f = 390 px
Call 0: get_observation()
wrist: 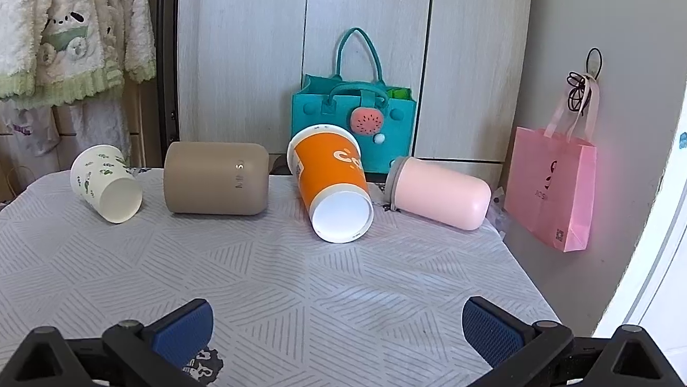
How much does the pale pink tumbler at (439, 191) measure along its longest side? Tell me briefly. It's 4.6 inches long.
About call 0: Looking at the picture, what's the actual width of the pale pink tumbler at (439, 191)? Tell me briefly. That'd be about 2.4 inches.
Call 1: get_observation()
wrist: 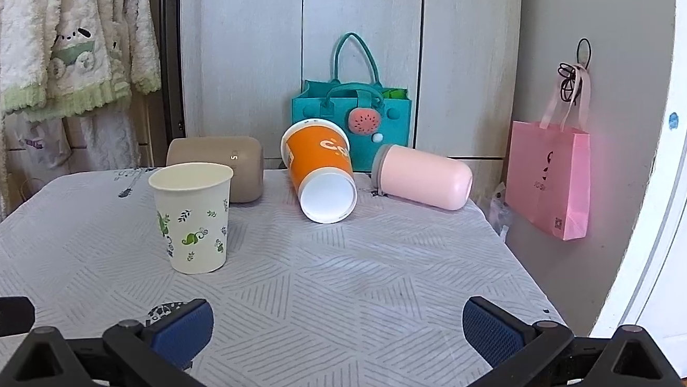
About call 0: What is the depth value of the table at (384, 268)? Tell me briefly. The table at (384, 268) sits about 13.4 inches away.
